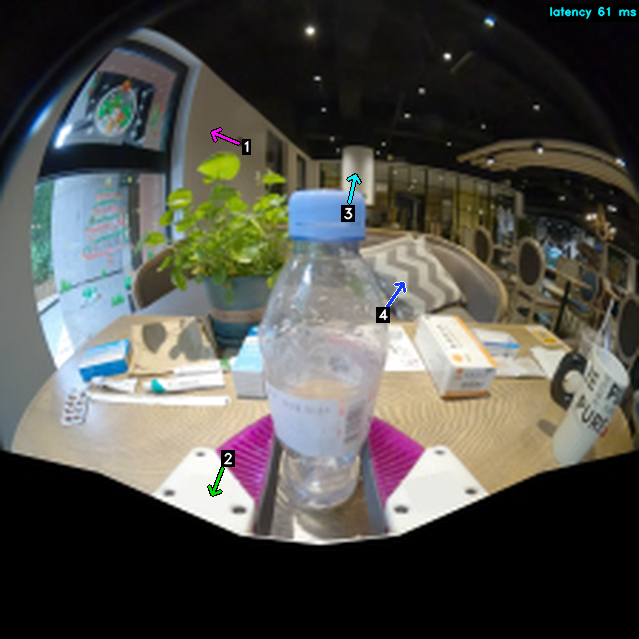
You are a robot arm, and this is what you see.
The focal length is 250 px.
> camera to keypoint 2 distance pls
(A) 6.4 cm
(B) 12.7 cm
(A)
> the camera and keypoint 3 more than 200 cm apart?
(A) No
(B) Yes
(B)
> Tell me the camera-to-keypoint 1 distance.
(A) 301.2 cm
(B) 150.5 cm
(B)
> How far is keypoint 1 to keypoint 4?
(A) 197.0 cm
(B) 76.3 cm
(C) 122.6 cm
(A)
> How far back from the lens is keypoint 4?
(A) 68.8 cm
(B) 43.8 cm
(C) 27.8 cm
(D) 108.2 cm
(D)
